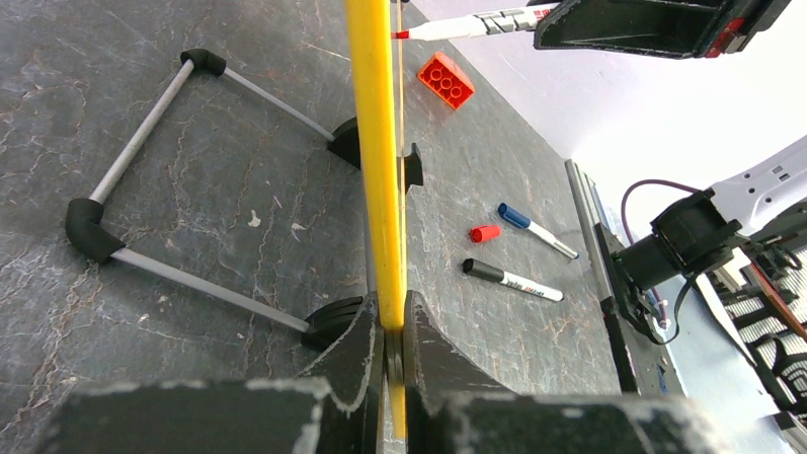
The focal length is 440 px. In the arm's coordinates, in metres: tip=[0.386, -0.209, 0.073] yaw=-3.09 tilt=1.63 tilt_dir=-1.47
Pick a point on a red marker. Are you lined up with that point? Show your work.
Red marker: pixel (518, 19)
Spot straight below the gripper: (302, 375)
Error right in the image ~ 0.018 m
Error up in the image ~ 0.129 m
Image right, in the arm's axes = (cos(yaw), sin(yaw)) = (cos(-3.09), sin(-3.09)) = (-0.999, -0.052)
Image up, in the arm's axes = (-sin(yaw), cos(yaw)) = (0.052, -0.999)
Move = error right * image right + error up * image up = 0.018 * (-0.999, -0.052) + 0.129 * (0.052, -0.999) = (-0.011, -0.130) m
Goal = tip + move = (0.386, -0.209) + (-0.011, -0.130) = (0.375, -0.339) m
Distance to move = sqrt((-0.011)**2 + (-0.130)**2) = 0.130 m
Lined up (within 0.02 m)? 0.130 >= 0.02, so no
